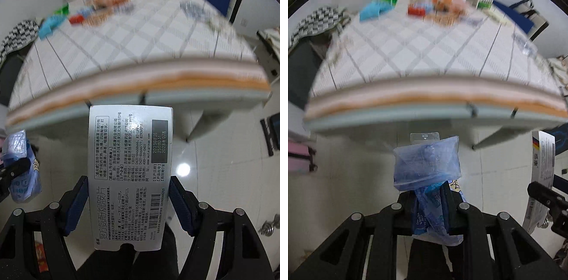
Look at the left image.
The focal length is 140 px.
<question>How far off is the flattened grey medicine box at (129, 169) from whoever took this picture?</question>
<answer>Approx. 10 cm.</answer>
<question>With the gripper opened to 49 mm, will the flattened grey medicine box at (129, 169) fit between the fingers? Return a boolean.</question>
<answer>False</answer>
